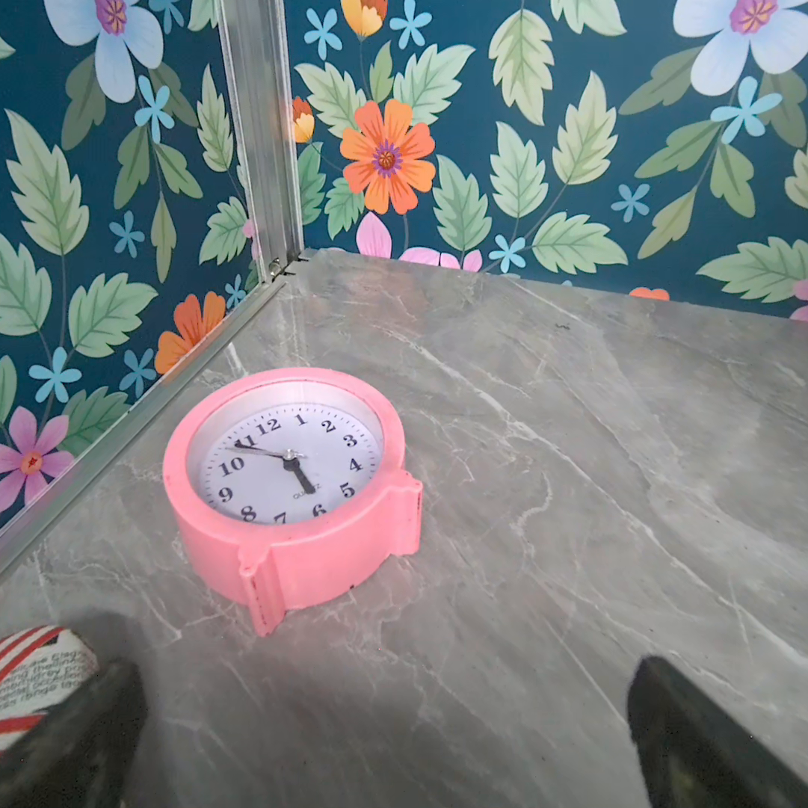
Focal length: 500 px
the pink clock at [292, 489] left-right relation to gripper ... left
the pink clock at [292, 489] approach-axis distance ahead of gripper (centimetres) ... 11.1
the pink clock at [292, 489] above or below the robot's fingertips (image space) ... above
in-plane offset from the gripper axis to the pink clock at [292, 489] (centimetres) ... left: 4.4; down: 4.1
